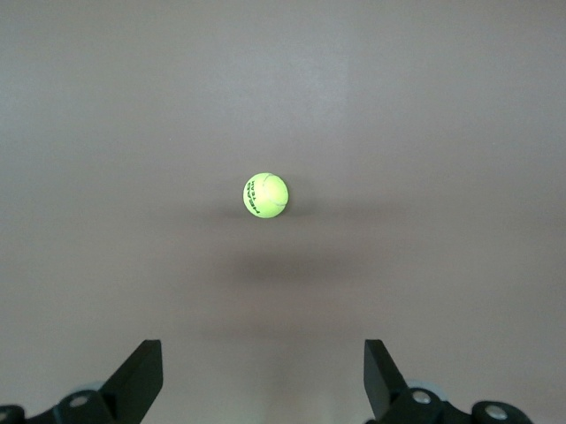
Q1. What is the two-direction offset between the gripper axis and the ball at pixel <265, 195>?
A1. Left 18 mm, up 62 mm.

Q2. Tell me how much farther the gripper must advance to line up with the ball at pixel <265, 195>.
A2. Around 327 mm.

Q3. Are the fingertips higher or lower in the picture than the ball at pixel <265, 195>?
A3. Lower.

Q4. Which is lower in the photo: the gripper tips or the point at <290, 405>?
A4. The point at <290, 405>.

